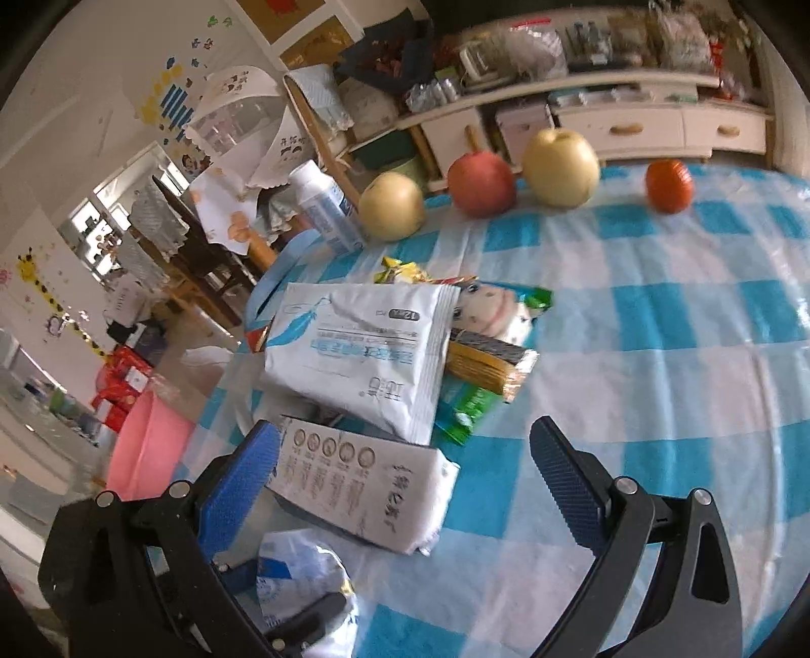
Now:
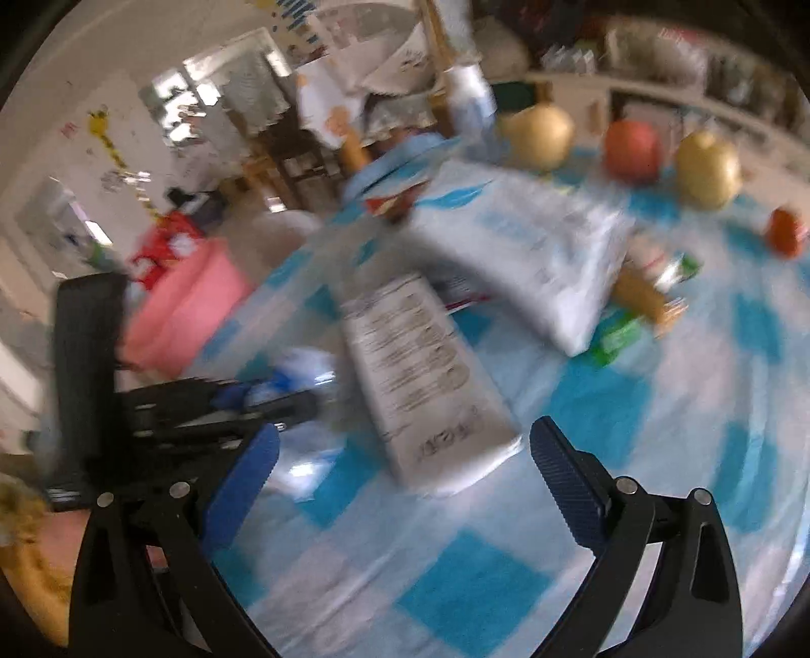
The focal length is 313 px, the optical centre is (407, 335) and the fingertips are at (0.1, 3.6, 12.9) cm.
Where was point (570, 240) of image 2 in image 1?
[394, 337]
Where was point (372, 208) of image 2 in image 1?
[253, 344]
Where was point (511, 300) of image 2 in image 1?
[354, 417]
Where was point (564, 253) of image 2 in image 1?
[389, 355]
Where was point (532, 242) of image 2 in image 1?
[359, 355]
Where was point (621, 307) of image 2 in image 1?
[466, 381]
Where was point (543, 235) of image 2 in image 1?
[368, 343]
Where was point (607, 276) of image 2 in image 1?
[439, 358]
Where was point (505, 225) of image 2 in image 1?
[334, 345]
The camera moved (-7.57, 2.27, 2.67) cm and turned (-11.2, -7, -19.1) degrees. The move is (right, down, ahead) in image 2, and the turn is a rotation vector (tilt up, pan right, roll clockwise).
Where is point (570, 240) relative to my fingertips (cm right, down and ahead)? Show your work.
Match in image 1: (394, 337)
Lens distortion: too large to triangulate
Estimated depth ≈ 16.3 cm
Right of the camera ≈ 9.8 cm
Down from the camera ≈ -5.7 cm
Offset = (right, down, depth) − fingertips = (9.8, -5.7, 16.3) − (0.1, 3.6, 12.9) = (9.7, -9.3, 3.4) cm
Between the fingers? no
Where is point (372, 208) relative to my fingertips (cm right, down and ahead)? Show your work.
Match in image 1: (253, 344)
Lens distortion: too large to triangulate
Estimated depth ≈ 28.7 cm
Right of the camera ≈ -3.4 cm
Down from the camera ≈ -12.4 cm
Offset = (right, down, depth) − fingertips = (-3.4, -12.4, 28.7) − (0.1, 3.6, 12.9) = (-3.5, -16.0, 15.8) cm
Between the fingers? no
